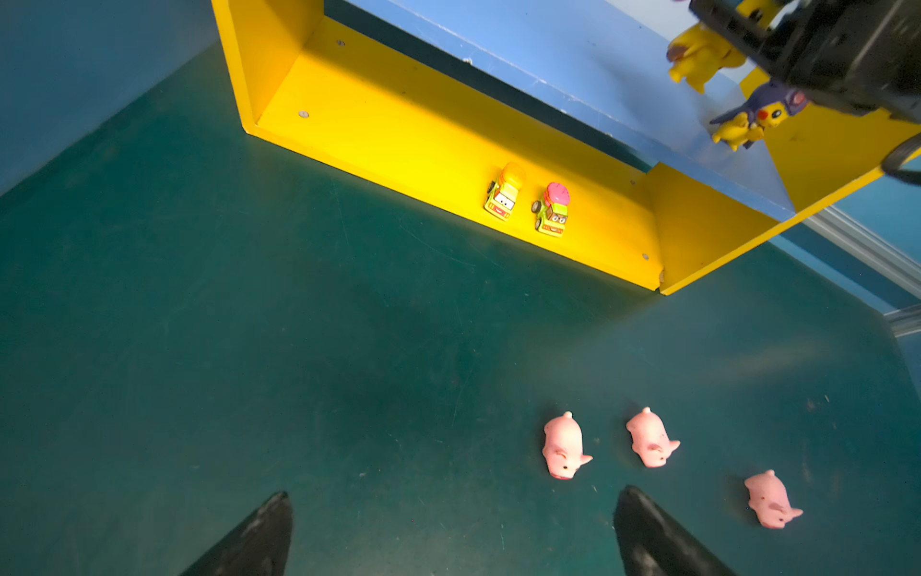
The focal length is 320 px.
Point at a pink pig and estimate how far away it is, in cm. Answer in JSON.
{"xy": [564, 454], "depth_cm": 25.9}
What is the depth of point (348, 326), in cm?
26.2
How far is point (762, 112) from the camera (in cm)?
24.8
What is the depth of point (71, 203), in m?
0.231
